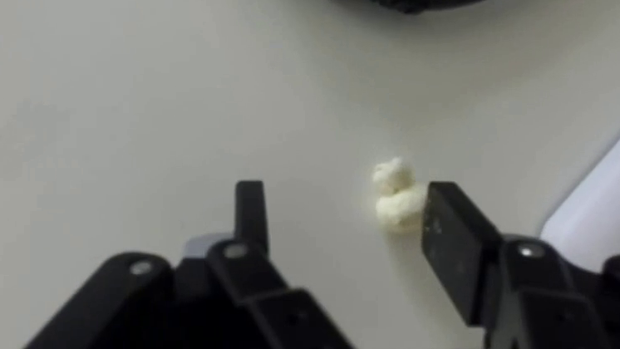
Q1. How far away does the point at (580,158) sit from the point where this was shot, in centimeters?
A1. About 20.7 cm

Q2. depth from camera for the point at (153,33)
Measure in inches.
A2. About 7.0 in

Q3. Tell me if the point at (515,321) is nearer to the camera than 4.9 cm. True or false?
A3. False

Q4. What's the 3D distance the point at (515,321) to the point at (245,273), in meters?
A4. About 0.047 m

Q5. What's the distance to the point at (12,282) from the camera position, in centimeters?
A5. About 16.7 cm

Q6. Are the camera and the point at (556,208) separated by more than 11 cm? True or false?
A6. True

